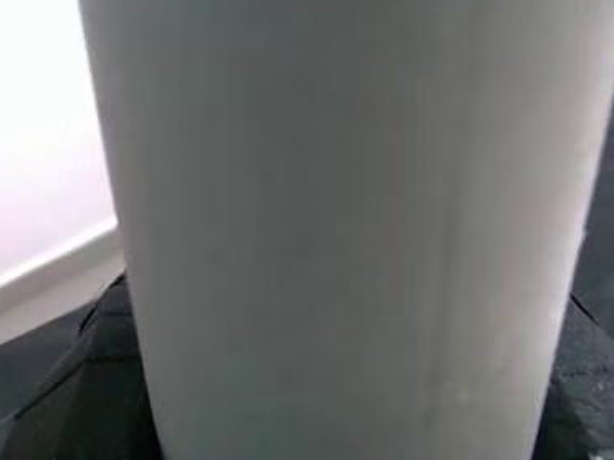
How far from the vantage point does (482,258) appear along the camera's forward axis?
5.3 centimetres

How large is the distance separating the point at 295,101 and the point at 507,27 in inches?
0.58

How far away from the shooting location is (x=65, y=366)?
0.068 metres

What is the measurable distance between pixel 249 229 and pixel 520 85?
22 mm

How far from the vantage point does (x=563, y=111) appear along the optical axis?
0.163 feet

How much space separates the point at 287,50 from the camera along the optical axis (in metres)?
0.043

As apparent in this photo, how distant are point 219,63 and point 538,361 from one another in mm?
36

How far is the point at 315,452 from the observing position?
0.055 m

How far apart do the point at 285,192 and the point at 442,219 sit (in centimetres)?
1.2

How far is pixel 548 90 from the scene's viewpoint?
4.8cm

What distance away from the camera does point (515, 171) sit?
50mm

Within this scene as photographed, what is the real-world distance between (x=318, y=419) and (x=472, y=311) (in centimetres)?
1.5

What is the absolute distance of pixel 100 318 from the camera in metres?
0.074

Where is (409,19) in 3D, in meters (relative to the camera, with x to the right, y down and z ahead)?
(0.007, -0.013, 0.042)

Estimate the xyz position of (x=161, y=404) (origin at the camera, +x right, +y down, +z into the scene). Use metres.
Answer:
(-0.013, 0.015, 0.060)

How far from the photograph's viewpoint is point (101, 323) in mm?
72

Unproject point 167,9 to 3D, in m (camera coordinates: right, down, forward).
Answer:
(-0.009, -0.015, 0.044)
